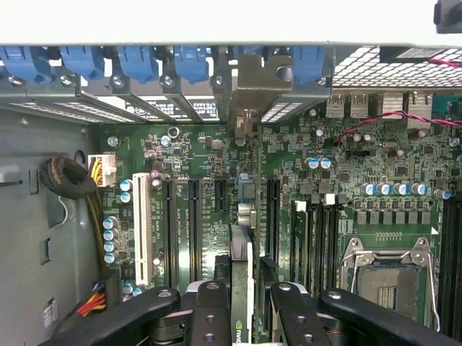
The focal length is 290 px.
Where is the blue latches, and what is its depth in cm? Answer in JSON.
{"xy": [137, 65], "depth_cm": 9.9}
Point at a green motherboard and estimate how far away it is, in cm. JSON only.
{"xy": [195, 159], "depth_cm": 22.3}
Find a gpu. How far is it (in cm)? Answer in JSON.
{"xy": [242, 267], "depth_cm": 14.3}
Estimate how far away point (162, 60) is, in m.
0.11
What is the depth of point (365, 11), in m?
0.07
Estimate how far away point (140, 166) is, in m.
0.22
